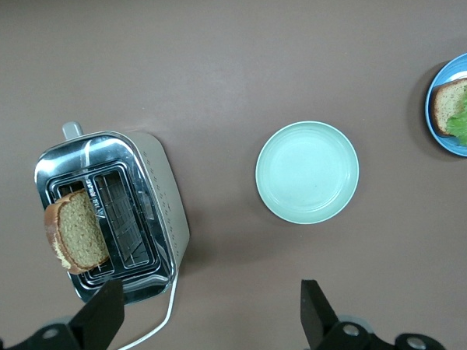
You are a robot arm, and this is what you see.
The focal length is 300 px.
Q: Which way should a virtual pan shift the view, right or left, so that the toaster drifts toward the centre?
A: left
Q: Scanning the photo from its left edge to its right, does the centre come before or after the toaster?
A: after
